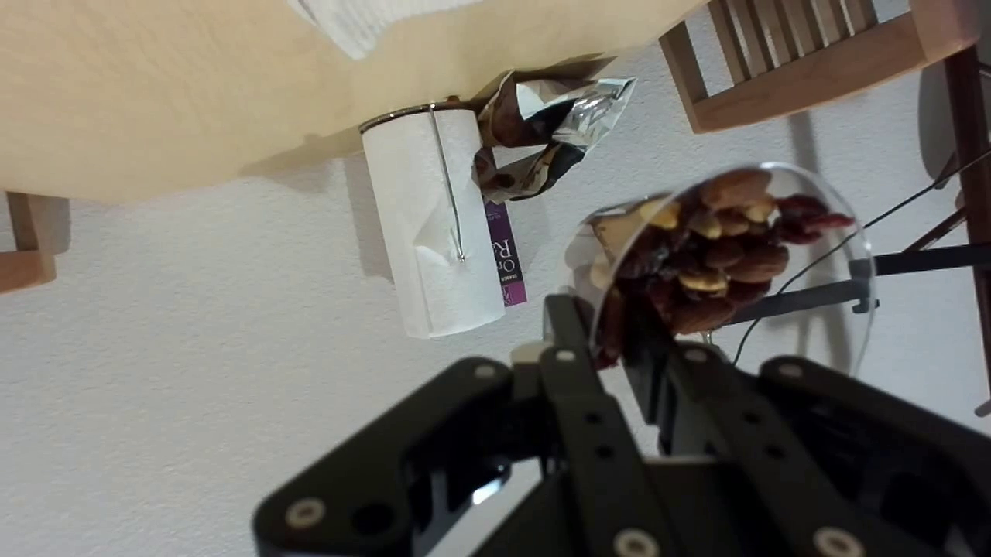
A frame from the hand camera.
The paper roll at (x=449, y=291): how long? (Unit: inches) A rough figure will do. Tell me briefly.
Estimated 11 inches.
is the paper roll at (x=449, y=291) over 3 inches wide
yes
How far away from the viewer does the paper roll at (x=449, y=291) sit? (Unit: inches) A rough figure will do. Tell me briefly.
Somewhere near 29 inches.
